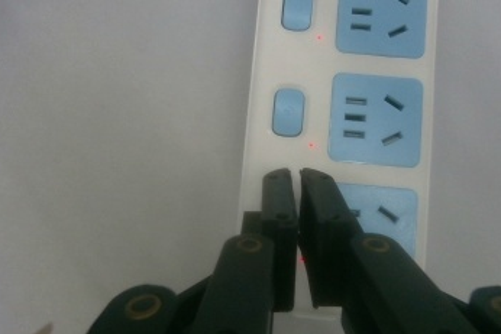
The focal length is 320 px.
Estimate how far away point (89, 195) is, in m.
0.15
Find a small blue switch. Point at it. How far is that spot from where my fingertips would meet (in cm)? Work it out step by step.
Where the fingertips would meet: pixel (292, 191), depth ≈ 11.2 cm
Small blue switch: pixel (287, 112), depth ≈ 12.1 cm
Ahead = object depth − fingertip depth = 12.1 − 11.2 = 0.9 cm
Right of the fingertips ≈ -0.1 cm
Down from the fingertips ≈ -3.0 cm
Distance = √(ahead² + right² + down²) = √(0.9² + (-0.1)² + (-3.0)²) = 3.1 cm
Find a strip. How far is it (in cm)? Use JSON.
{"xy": [338, 109], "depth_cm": 12.0}
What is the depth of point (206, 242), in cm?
14.5
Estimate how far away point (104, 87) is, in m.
0.15
